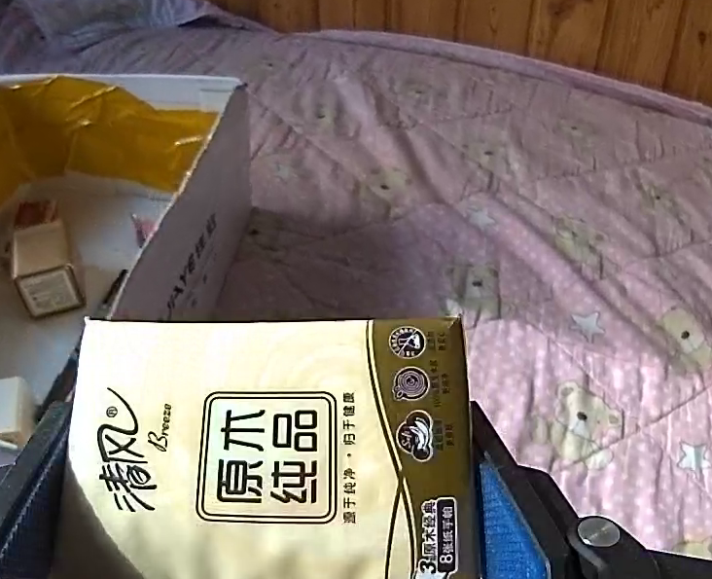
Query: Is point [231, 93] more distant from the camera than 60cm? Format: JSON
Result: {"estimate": false}
